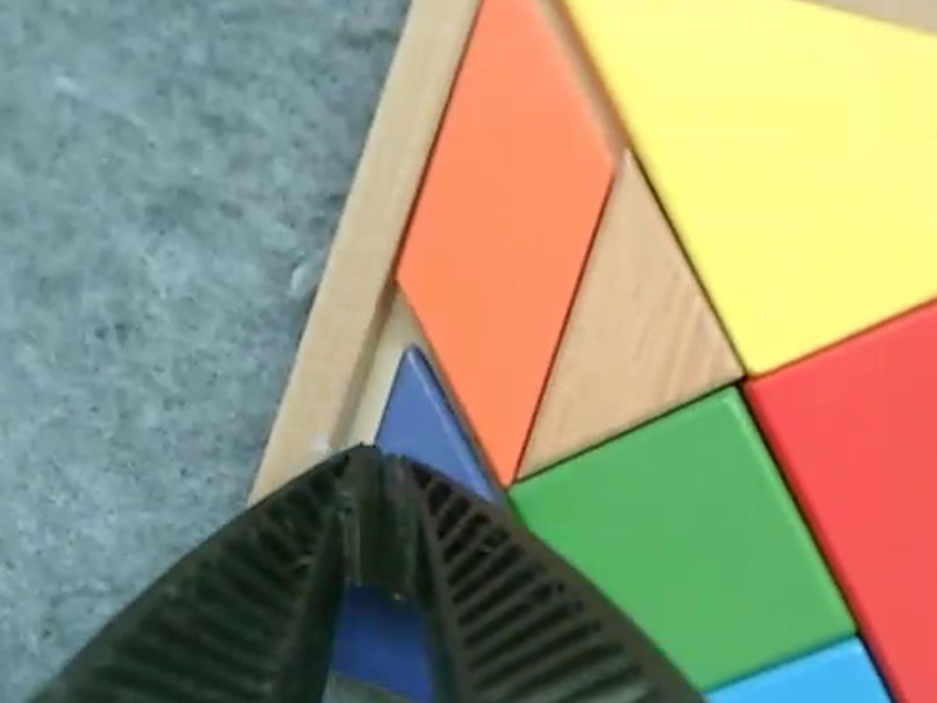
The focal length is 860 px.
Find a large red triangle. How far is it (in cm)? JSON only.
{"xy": [917, 484], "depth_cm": 11.0}
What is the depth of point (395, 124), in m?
0.127
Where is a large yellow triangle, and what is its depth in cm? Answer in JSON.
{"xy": [783, 178], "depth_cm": 11.4}
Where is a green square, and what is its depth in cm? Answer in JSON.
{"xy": [678, 542], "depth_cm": 11.6}
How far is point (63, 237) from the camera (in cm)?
15.0
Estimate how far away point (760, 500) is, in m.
0.114
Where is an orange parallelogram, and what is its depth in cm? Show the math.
Location: (507, 218)
Edges: (419, 191), (589, 246)
Apparent span = sqrt((589 - 419)**2 + (246 - 191)**2) = 179 px
Physical span ~ 2.6 cm
Distance = focal length * physical span / apparent span = 860 * 2.6 / 179 = 12.5 cm
